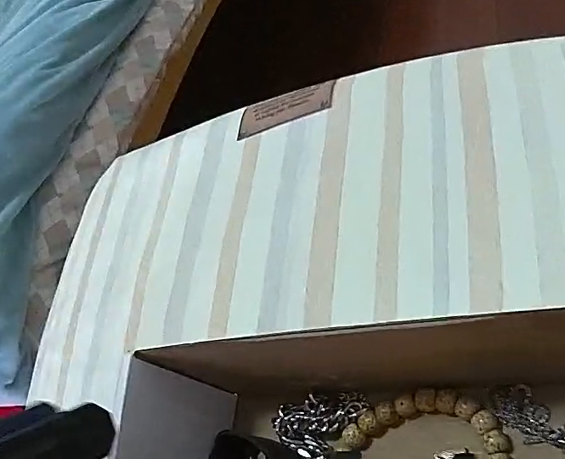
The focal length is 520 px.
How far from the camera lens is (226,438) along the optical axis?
226 millimetres

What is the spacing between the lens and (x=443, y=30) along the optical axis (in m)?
1.001

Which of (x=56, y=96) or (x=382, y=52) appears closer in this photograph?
(x=56, y=96)

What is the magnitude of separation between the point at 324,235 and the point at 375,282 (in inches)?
1.75

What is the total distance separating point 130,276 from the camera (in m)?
0.363

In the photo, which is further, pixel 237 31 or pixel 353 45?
pixel 237 31

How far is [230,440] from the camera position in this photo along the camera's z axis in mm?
227

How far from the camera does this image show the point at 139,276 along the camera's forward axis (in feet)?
1.168

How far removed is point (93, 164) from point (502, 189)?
1.525 ft

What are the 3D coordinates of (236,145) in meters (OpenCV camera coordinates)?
(-0.033, -0.058, 0.361)

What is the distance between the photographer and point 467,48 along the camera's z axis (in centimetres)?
93.3

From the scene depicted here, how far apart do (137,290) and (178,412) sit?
14.9cm

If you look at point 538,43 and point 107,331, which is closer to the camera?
point 538,43

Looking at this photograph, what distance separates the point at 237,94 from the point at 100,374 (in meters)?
1.036

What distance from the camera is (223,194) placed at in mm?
342

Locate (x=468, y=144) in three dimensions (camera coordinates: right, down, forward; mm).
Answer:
(90, -45, 249)

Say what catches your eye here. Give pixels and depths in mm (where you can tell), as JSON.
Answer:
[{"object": "blue duvet", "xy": [49, 81], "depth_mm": 508}, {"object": "wooden bead bracelet", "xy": [432, 404]}, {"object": "striped cloth", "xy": [491, 183], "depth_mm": 230}]

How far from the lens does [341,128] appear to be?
0.307m
